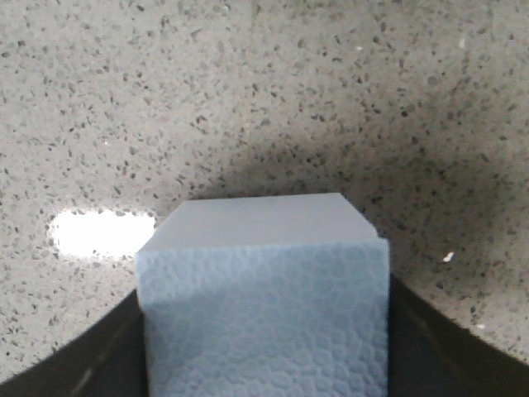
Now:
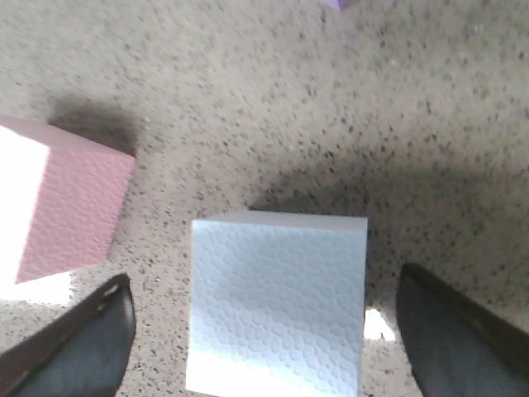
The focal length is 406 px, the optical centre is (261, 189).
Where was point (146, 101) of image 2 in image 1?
out of view
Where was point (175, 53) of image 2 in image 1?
out of view
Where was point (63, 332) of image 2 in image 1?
on the gripper
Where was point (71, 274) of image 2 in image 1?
out of view
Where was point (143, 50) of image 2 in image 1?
out of view
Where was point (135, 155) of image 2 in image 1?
out of view
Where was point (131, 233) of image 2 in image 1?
out of view
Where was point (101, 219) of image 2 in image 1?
out of view
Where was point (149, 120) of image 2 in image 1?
out of view
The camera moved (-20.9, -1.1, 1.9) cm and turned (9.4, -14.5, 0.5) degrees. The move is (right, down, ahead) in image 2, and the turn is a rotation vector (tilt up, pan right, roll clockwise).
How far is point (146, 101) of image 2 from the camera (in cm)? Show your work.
Match in image 1: out of view, so can't triangulate
Estimated depth ≈ 21.7 cm
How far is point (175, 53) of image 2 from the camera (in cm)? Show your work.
Match in image 1: out of view, so can't triangulate
Estimated depth ≈ 21.2 cm
